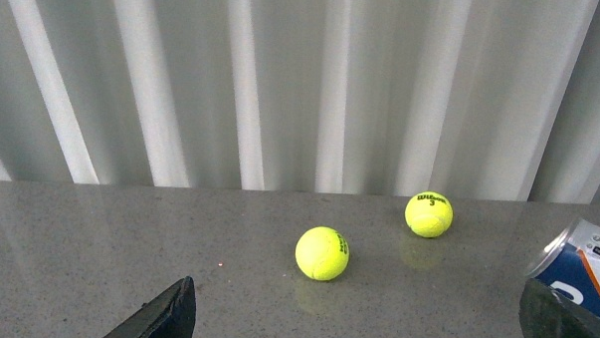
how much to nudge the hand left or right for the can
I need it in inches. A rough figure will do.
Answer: 7 right
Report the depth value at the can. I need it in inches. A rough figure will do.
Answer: 11
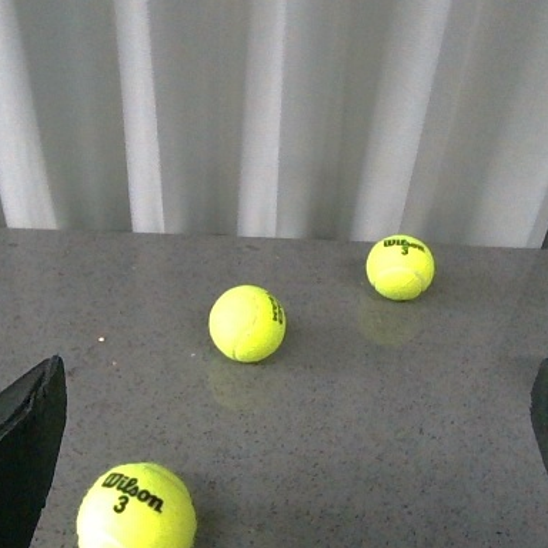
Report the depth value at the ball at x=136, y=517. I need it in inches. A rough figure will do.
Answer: 12
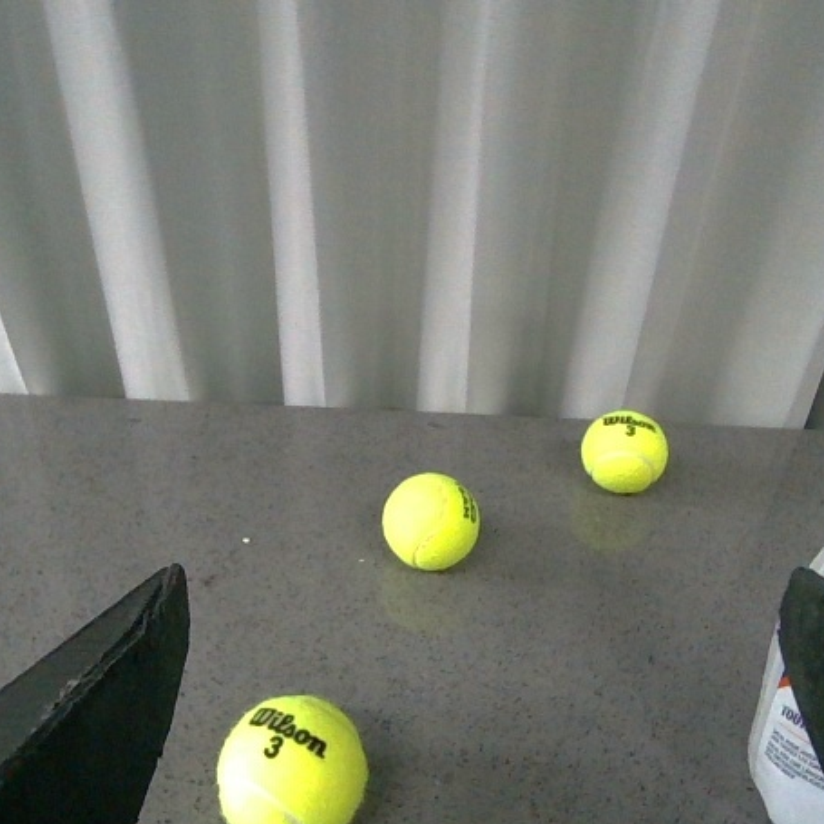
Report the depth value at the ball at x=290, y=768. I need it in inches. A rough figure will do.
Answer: 12
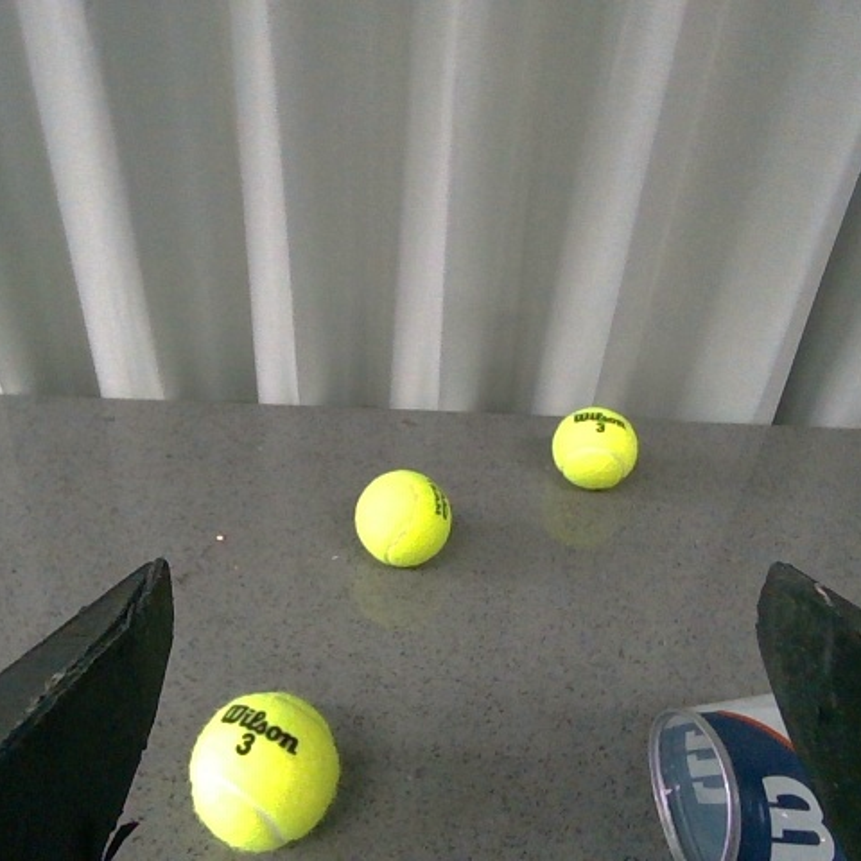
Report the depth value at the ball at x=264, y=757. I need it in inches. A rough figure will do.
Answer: 12
